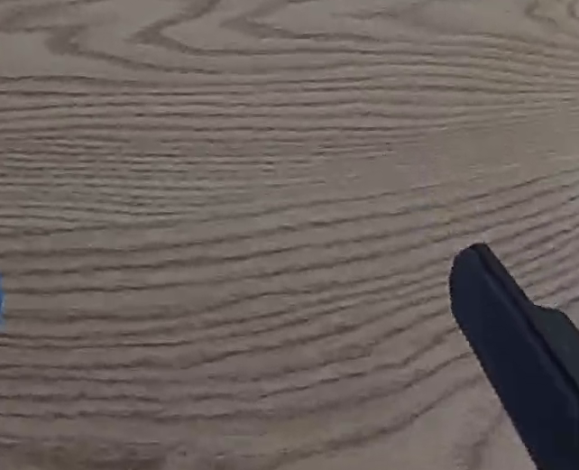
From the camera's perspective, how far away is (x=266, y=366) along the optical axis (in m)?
0.149

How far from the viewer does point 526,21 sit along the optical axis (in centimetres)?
23.5

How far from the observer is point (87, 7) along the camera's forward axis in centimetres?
20.7

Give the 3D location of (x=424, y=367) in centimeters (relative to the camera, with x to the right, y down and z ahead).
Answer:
(3.9, 3.9, 15.4)

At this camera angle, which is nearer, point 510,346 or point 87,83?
point 510,346

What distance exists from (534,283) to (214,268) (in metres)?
0.102

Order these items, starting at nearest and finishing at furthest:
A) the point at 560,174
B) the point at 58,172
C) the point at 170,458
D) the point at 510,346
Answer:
1. the point at 510,346
2. the point at 170,458
3. the point at 58,172
4. the point at 560,174

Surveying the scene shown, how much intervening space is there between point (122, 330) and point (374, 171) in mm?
95

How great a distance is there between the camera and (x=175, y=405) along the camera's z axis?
0.141 m

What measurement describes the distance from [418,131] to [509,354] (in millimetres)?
117

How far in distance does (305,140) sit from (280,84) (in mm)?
27

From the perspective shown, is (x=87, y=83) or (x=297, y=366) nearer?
(x=297, y=366)

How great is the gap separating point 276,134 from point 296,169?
0.050ft

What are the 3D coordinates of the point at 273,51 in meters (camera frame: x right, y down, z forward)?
(-0.006, -0.070, 0.205)

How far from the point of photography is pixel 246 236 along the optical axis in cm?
16.7

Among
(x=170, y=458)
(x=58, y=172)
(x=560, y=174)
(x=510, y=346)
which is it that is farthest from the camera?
(x=560, y=174)

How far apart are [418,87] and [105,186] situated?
12.2 cm

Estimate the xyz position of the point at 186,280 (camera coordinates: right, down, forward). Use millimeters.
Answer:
(-29, 13, 159)

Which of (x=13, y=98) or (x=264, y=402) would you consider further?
(x=13, y=98)

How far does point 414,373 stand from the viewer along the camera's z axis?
0.500 ft

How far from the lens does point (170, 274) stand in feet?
0.520

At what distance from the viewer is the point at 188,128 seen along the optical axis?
184 millimetres

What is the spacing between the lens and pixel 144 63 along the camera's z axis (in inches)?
7.68
